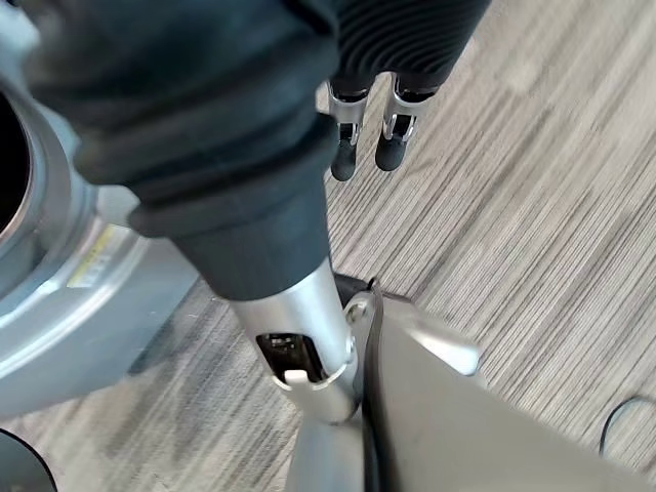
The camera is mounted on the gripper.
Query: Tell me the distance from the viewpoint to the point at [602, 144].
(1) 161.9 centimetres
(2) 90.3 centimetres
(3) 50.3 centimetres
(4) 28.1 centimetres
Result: (3)
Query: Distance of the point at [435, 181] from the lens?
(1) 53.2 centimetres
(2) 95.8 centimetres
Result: (1)
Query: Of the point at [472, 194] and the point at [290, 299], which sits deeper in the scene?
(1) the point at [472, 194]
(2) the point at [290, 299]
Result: (1)
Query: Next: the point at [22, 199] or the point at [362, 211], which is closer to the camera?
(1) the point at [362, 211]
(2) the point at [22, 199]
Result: (2)
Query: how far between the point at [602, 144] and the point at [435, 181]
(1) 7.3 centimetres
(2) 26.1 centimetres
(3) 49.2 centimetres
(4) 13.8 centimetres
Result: (2)
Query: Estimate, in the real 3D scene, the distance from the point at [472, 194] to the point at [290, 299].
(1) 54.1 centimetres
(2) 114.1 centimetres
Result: (1)
